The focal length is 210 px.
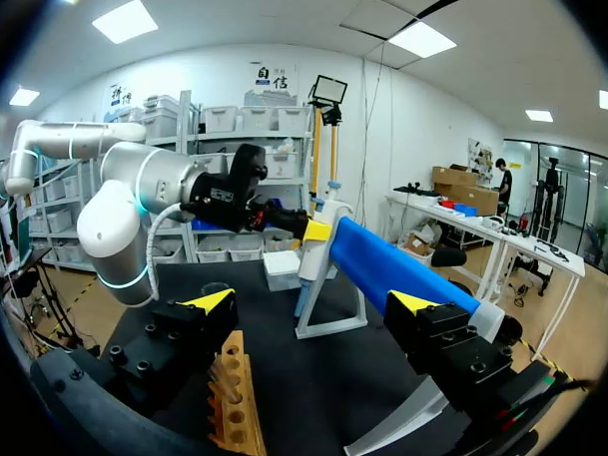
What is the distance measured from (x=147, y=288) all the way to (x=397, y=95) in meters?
3.256

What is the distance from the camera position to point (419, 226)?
116.48 inches

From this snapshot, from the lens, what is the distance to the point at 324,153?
230.2 cm

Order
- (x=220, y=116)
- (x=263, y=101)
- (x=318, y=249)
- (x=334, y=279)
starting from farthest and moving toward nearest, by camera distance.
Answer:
1. (x=263, y=101)
2. (x=220, y=116)
3. (x=334, y=279)
4. (x=318, y=249)

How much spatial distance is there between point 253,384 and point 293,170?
166.5 cm

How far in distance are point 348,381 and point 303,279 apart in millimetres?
213

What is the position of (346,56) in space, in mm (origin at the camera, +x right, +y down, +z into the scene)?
(531, -2212, 2010)

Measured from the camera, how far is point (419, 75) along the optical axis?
2.204 meters

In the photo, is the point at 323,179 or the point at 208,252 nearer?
the point at 208,252

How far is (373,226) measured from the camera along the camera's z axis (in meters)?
2.796

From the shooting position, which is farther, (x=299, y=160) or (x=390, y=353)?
(x=299, y=160)

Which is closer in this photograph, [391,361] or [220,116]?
[391,361]

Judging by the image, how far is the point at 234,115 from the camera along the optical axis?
152.6 cm

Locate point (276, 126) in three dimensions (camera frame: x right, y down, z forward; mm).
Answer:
(-260, -916, 1737)

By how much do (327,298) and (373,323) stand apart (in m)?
0.150

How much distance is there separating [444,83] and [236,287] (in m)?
3.833

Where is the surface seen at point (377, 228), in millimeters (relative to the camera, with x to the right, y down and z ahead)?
(1033, 18, 2831)

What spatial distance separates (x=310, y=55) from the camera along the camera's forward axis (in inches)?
75.79

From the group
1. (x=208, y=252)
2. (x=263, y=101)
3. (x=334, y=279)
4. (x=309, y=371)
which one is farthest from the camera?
(x=263, y=101)

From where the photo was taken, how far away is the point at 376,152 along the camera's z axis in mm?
2497

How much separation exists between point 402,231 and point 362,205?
0.809 m

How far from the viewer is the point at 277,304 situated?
1.718 ft

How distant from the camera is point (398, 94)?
2324mm
